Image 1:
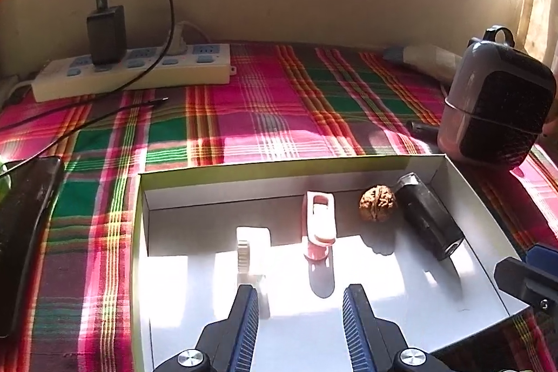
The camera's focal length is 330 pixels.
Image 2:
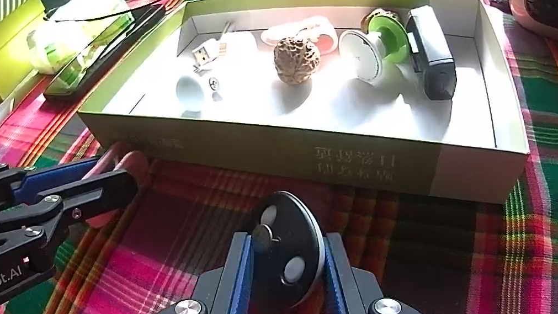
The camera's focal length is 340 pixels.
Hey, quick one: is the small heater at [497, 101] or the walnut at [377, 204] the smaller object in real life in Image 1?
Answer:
The walnut
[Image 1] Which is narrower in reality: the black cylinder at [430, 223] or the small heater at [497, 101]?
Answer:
The black cylinder
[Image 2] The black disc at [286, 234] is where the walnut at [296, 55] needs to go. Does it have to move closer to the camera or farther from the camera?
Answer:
Closer
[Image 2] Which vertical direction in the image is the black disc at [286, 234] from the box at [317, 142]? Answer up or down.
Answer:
Down
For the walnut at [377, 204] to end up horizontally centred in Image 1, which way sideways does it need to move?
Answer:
Left
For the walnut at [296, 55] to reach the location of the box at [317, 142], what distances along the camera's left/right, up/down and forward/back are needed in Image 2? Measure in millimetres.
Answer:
6 millimetres right / 54 millimetres down / 58 millimetres back
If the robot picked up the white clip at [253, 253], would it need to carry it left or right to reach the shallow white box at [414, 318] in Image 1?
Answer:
Right
